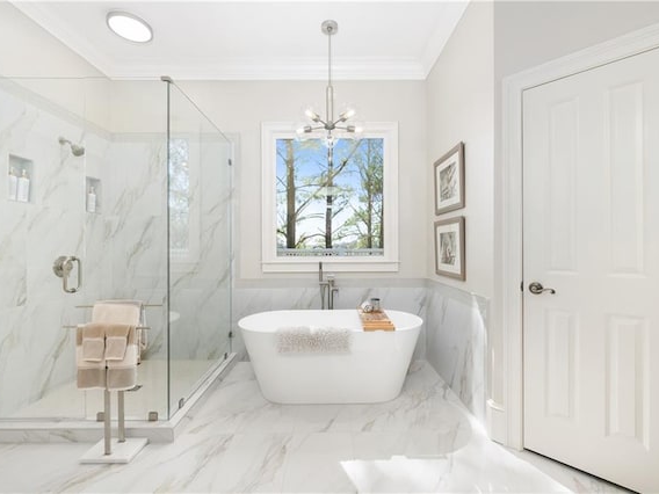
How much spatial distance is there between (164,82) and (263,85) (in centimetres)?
135

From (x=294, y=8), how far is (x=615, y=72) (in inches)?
78.0

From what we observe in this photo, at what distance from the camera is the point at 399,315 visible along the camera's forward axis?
3.05 m

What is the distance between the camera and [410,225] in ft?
11.2

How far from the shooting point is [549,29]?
75.4 inches

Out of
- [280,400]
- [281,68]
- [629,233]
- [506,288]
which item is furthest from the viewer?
[281,68]

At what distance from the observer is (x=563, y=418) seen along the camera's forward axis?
1.90 m

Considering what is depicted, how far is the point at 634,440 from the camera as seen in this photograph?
5.59ft

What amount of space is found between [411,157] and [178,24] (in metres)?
2.18

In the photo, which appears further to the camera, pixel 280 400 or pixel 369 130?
pixel 369 130

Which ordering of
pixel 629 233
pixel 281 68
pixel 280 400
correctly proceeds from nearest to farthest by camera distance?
pixel 629 233 → pixel 280 400 → pixel 281 68

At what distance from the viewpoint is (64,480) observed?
1.68 metres

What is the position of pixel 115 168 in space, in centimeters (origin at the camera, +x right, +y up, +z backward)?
(-130, 47, -218)

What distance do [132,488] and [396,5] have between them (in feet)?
10.6

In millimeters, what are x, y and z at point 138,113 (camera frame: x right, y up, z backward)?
(-1183, 829, -2232)

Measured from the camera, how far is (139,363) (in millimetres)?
2070

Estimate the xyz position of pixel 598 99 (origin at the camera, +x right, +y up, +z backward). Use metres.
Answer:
(1.27, 0.70, -1.77)

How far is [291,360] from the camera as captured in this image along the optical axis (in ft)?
7.93

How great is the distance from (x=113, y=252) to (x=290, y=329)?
118cm

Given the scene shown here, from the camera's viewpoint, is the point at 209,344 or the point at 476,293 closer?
the point at 476,293

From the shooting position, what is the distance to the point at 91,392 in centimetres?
223

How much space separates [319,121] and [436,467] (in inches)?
85.4
